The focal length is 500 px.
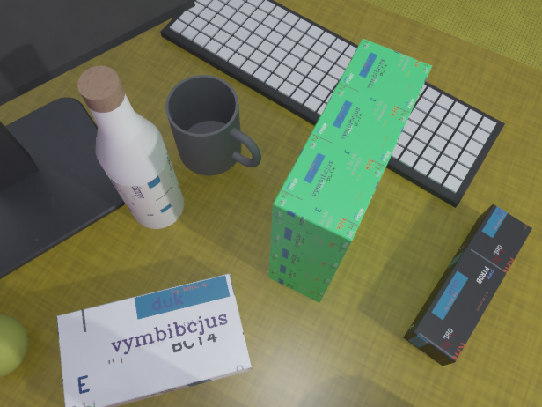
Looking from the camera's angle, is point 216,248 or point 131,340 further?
point 216,248

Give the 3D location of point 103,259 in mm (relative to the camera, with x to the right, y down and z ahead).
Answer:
(-184, 61, 554)

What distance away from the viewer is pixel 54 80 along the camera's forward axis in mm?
644

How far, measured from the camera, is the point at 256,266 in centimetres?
55.5

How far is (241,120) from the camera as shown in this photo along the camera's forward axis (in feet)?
2.06

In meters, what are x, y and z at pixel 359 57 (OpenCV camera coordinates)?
(0.071, -0.118, 0.408)

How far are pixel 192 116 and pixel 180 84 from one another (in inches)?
2.68

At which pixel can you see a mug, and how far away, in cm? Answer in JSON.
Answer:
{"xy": [204, 115], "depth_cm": 60.9}

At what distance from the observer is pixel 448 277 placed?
514 mm

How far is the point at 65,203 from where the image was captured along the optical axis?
1.864ft

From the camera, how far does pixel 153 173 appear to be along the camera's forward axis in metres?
0.46

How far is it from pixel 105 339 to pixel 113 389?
4.7 cm

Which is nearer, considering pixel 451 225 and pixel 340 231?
pixel 340 231

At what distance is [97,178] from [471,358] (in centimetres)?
45.2

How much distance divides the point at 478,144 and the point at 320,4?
0.29 meters

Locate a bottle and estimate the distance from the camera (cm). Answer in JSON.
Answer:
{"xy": [131, 151], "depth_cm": 42.4}

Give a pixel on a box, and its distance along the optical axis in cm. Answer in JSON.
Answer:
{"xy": [341, 167], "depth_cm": 36.9}

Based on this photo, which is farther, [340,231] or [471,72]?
[471,72]

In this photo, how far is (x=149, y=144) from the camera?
43.5cm

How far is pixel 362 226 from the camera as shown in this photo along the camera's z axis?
1.885ft
